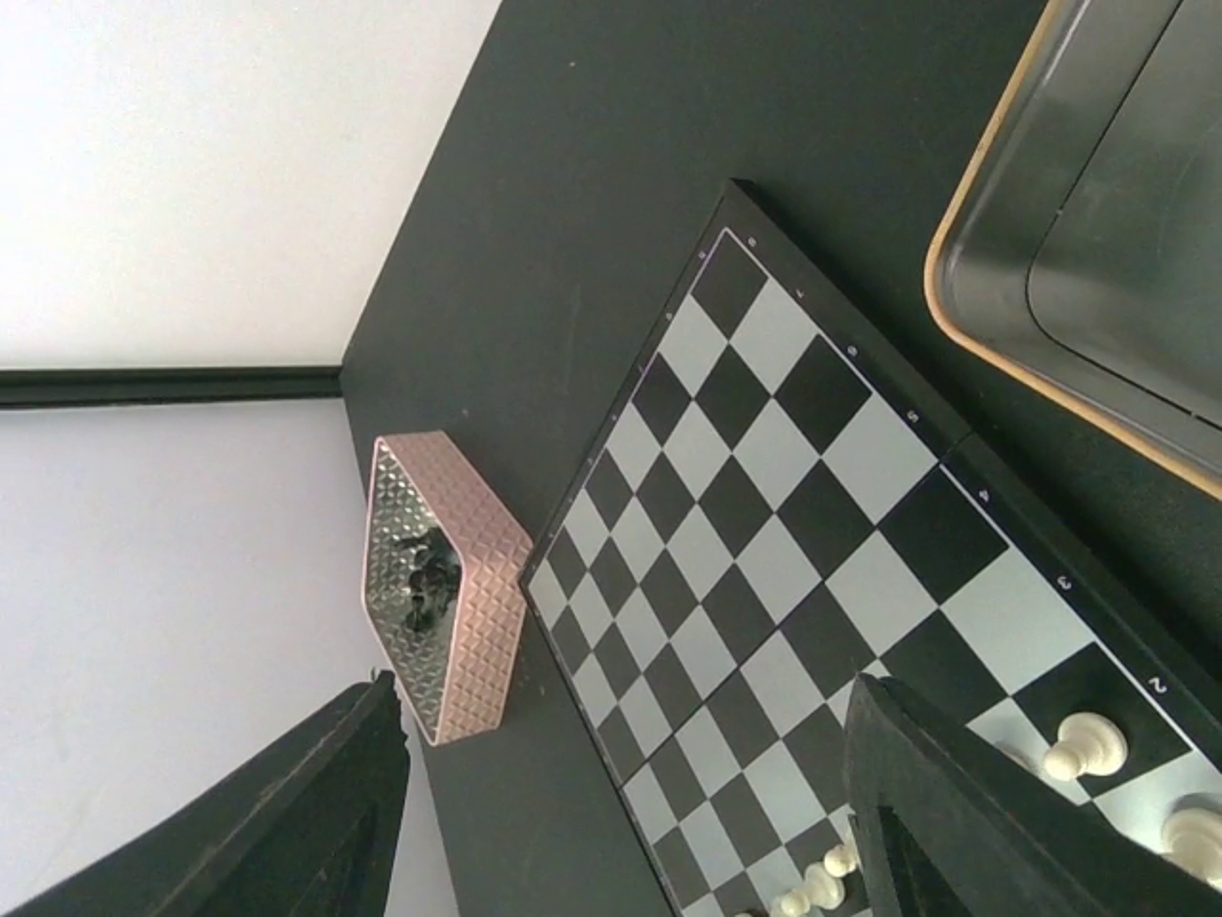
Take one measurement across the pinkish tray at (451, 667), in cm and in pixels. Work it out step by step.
Real size ~ 21.4 cm
Edges: (432, 744), (455, 448)
Size in the image = sqrt((455 - 432)**2 + (744 - 448)**2) = 297 px
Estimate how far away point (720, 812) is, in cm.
32.6
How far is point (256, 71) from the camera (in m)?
0.49
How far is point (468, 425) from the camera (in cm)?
54.6
